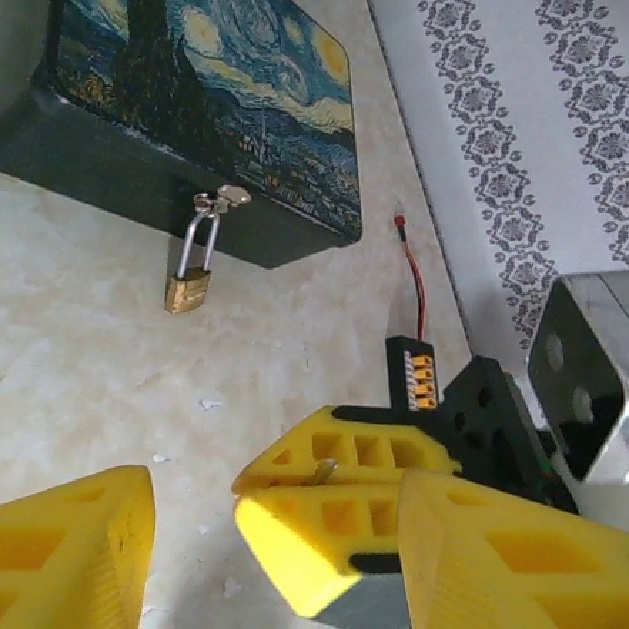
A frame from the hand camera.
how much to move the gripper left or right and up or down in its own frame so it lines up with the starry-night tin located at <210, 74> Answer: Left: 3.8 cm, up: 4.2 cm
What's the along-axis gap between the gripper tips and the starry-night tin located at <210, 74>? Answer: About 27.7 cm
